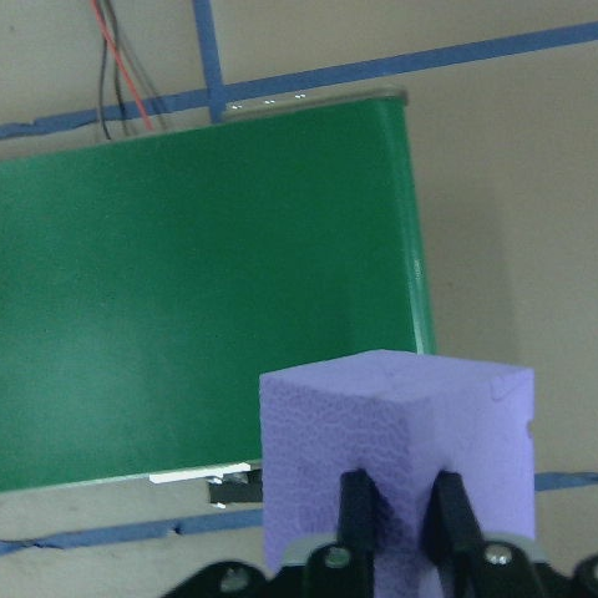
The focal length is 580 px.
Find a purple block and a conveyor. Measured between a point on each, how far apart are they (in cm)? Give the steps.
Purple block: at (399, 461), depth ≈ 14.0 cm
Conveyor: at (181, 299), depth ≈ 26.7 cm
Offset in the image plane ≈ 10.0 cm
Depth offset = 26.7 - 14.0 = 12.7 cm
Total distance = √(offset in the image plane² + depth offset²) = √(10.0² + 12.7²) = 16.2 cm
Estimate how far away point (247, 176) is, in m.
0.26
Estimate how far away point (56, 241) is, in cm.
26.7
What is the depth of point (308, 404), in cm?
16.3
